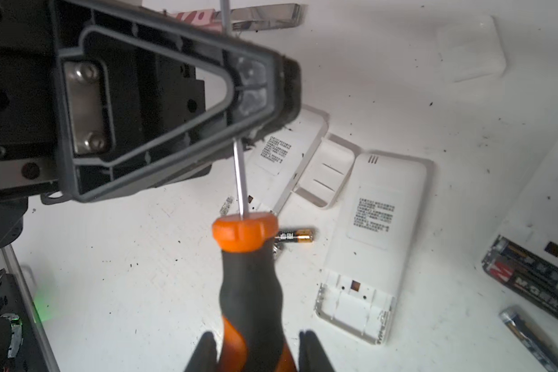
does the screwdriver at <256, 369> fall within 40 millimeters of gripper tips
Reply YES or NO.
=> YES.
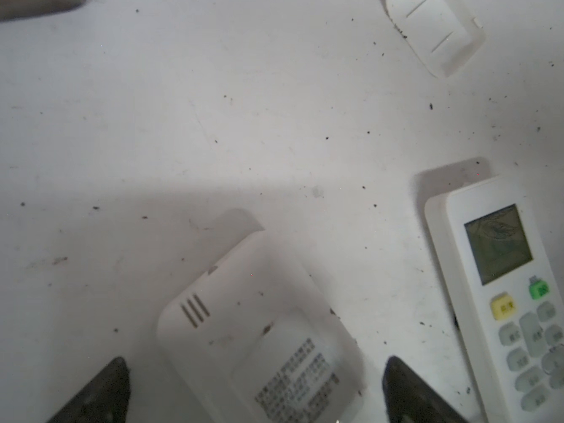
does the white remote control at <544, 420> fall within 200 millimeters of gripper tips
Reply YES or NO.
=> YES.
